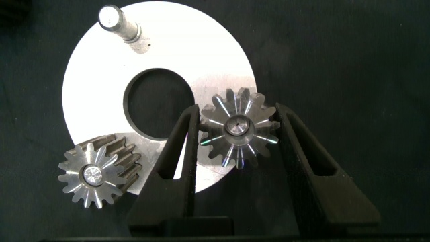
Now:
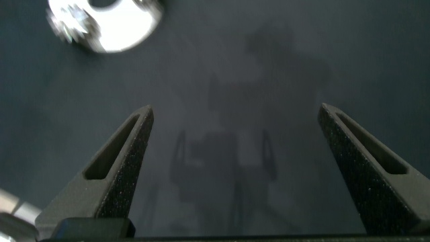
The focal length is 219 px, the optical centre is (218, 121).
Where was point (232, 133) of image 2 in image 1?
out of view
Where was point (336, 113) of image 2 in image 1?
on the gripper
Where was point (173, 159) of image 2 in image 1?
out of view
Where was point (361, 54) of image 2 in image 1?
out of view
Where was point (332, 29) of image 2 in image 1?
out of view
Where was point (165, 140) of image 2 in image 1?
out of view
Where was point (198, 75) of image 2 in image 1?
out of view
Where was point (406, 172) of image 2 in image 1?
on the gripper
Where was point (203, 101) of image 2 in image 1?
out of view
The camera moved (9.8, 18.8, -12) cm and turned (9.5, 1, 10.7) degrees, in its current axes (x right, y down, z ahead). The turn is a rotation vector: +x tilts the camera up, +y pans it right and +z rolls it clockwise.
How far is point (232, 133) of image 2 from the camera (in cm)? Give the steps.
Match in image 1: out of view, so can't triangulate
Depth ≈ 26.5 cm
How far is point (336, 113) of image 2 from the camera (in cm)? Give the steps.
Match in image 1: it moves with the camera, so can't triangulate
Depth ≈ 11.2 cm
